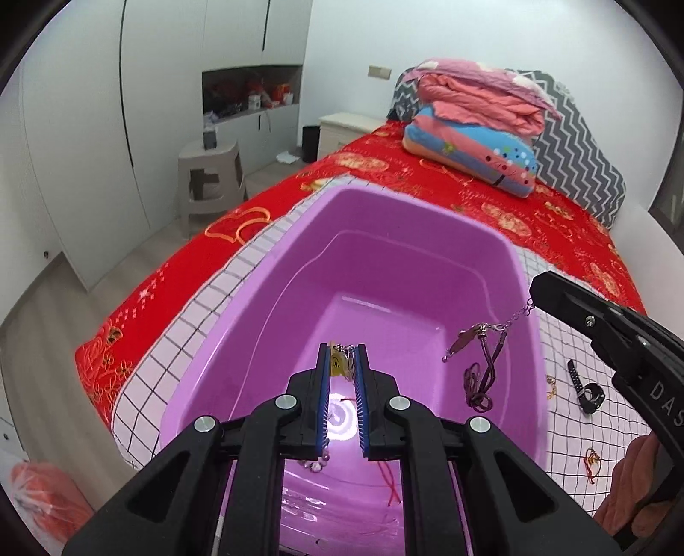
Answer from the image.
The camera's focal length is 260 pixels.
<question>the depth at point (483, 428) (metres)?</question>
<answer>Estimated at 0.063m.</answer>
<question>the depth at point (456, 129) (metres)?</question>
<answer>Estimated at 0.858m.</answer>
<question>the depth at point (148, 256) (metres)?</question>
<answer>Estimated at 1.119m.</answer>
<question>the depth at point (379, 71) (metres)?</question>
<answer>Estimated at 1.446m.</answer>
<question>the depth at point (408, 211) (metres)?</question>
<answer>Estimated at 0.323m.</answer>
